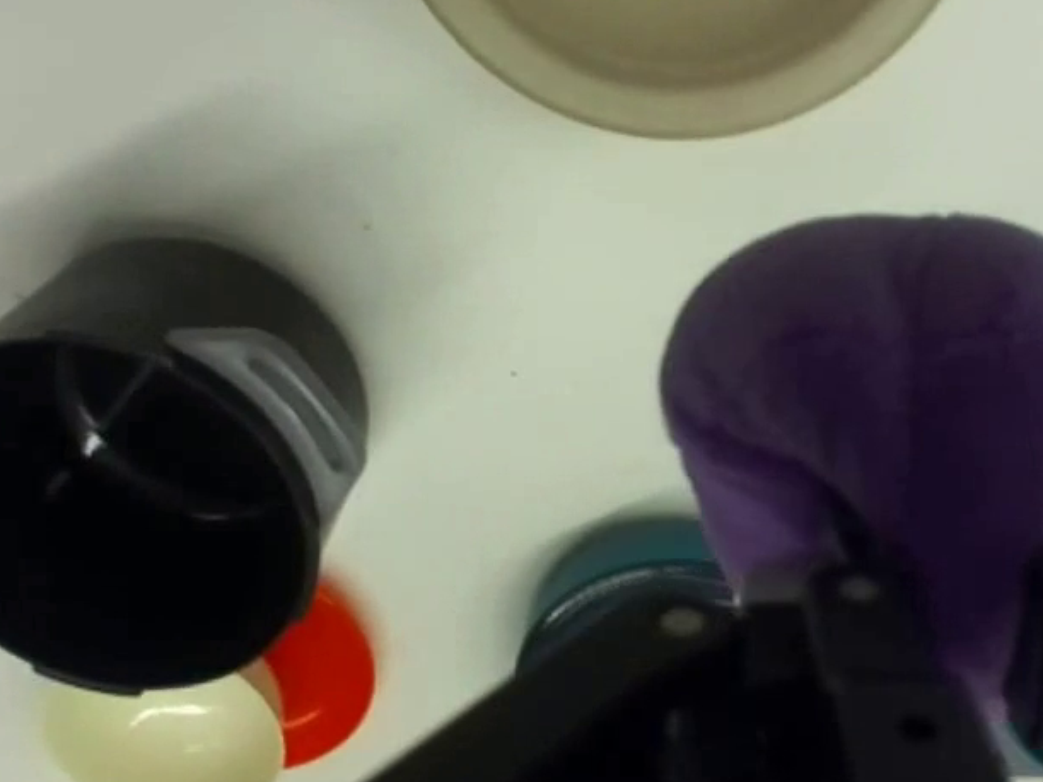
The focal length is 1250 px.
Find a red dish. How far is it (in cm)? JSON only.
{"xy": [330, 671], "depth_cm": 44.9}
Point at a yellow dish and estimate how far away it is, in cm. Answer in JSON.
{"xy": [168, 753], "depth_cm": 43.6}
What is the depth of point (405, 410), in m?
0.418
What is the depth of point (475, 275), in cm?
39.6
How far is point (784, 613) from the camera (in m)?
0.132
